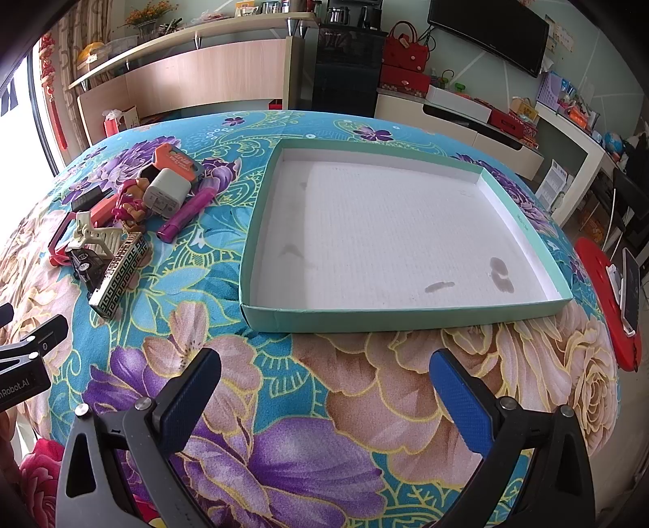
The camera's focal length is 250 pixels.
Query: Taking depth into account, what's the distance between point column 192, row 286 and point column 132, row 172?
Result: 280 millimetres
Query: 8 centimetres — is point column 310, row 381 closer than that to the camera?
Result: nope
